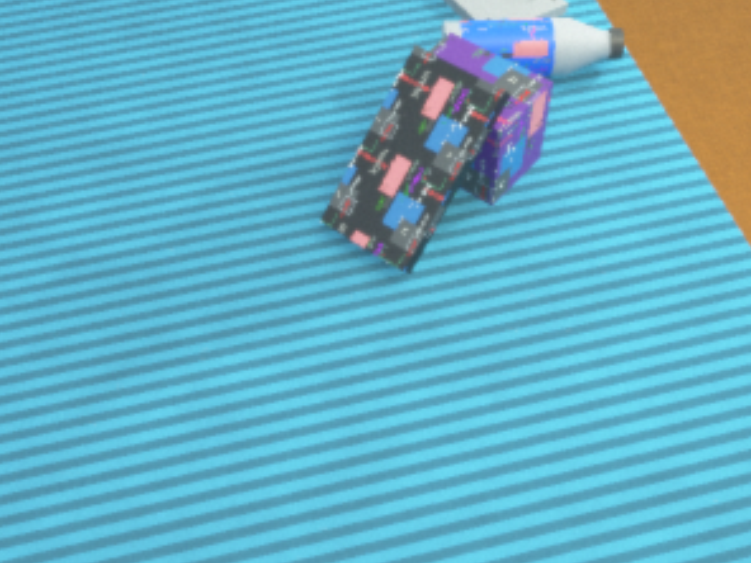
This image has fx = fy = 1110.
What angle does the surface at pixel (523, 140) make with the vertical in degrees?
0

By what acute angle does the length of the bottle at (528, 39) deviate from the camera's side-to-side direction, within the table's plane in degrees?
3

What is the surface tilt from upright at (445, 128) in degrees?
50

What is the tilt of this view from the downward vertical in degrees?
39

